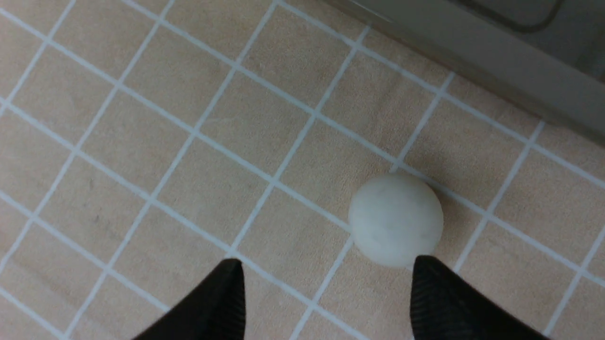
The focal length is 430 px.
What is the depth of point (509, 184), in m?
0.203
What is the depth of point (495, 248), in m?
0.201
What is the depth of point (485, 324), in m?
0.080
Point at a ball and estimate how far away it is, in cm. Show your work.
Position in the image: (395, 213)
Edges: (349, 220), (443, 220)
Size in the image = 443 - 349 = 94 px
Actual size ≈ 3.8 cm
Distance = focal length · actual size / size in the image = 430 · 3.8 / 94 = 17.4 cm
